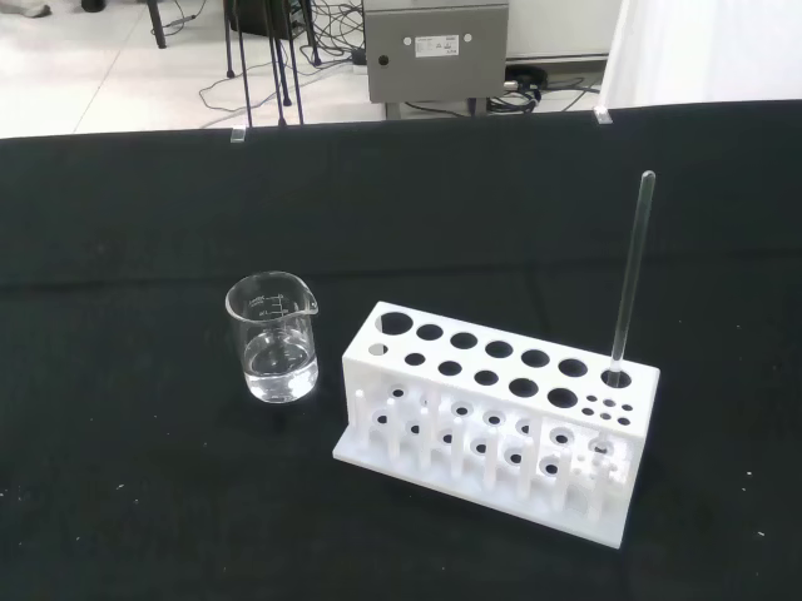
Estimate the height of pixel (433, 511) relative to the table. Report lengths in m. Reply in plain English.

Measured up from the table, pixel (433, 511) is at 0.000 m.

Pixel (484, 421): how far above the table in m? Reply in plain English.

Pixel (484, 421) is 0.055 m above the table.

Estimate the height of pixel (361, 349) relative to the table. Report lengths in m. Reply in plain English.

Pixel (361, 349) is 0.086 m above the table.

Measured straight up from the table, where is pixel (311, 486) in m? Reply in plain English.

Pixel (311, 486) is 0.000 m above the table.

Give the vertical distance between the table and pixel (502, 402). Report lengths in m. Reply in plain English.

Pixel (502, 402) is 0.083 m above the table.

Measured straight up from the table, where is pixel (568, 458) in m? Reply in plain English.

Relative to the table, the height of pixel (568, 458) is 0.051 m.

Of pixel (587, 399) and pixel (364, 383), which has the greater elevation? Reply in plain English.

Of pixel (587, 399) and pixel (364, 383), pixel (587, 399) is higher.

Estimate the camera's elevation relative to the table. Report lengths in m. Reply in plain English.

The camera is 0.497 m above the table.

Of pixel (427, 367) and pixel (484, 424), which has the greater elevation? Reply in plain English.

The one that's higher is pixel (427, 367).

